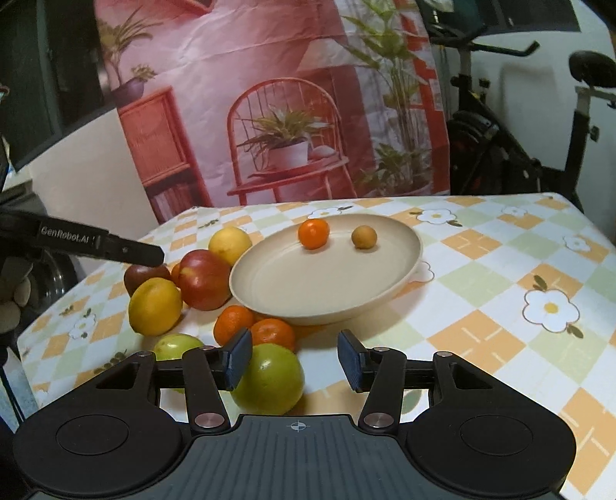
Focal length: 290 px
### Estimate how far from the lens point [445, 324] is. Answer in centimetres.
about 19.5 cm

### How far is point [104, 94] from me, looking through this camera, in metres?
about 0.993 m

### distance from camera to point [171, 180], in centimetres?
about 89.3 cm

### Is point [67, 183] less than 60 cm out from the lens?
nope

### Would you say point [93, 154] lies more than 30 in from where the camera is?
yep

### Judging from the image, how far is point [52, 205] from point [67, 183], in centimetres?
about 14.9 cm

